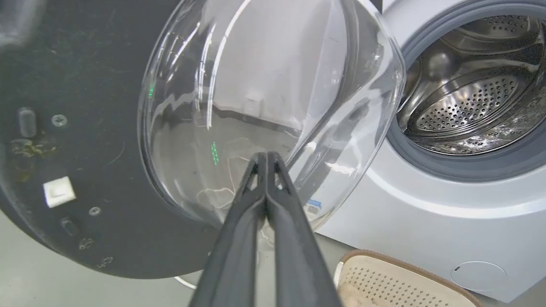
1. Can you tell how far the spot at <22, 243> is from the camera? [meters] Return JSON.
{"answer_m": 0.598}
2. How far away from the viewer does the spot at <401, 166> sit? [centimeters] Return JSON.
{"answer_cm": 51.1}
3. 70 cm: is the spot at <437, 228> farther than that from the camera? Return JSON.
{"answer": false}
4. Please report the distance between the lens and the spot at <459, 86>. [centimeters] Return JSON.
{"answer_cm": 69.1}
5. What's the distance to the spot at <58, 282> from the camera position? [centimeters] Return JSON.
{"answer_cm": 53.6}
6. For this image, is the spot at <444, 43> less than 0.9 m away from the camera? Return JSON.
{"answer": true}
